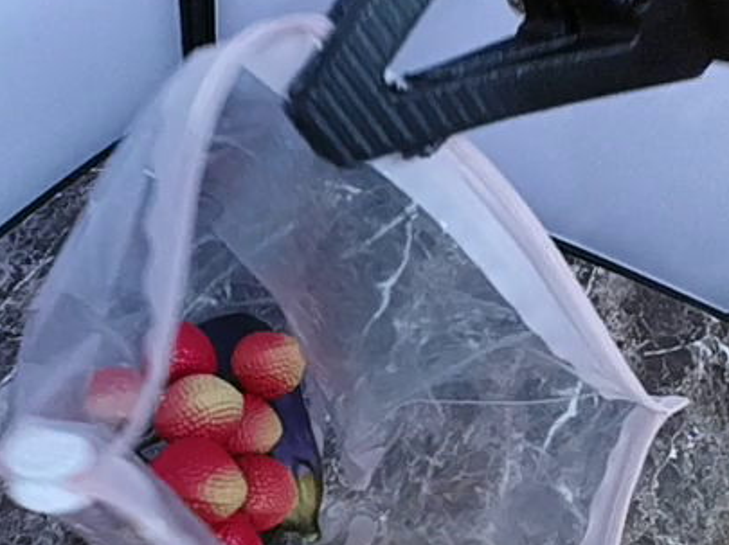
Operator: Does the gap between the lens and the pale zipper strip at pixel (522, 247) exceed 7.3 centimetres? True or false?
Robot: true
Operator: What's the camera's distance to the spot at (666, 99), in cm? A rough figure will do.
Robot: 48 centimetres
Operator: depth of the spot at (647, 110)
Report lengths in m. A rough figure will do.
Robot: 0.50 metres
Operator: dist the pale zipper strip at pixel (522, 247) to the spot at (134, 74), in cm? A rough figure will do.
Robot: 60 centimetres
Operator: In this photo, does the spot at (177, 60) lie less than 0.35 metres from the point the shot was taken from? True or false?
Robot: false
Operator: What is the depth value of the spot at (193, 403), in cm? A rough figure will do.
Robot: 27 centimetres
